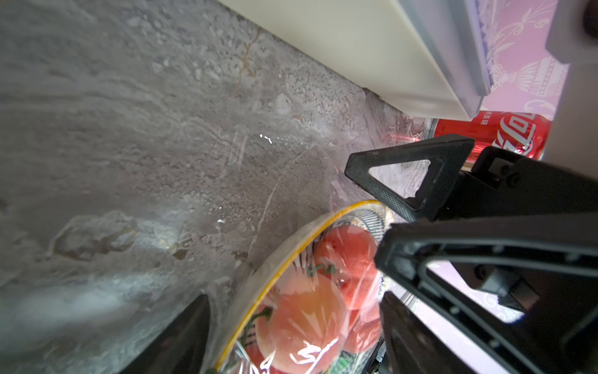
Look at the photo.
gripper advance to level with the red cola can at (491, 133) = 19 cm
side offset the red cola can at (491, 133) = Right 24 cm
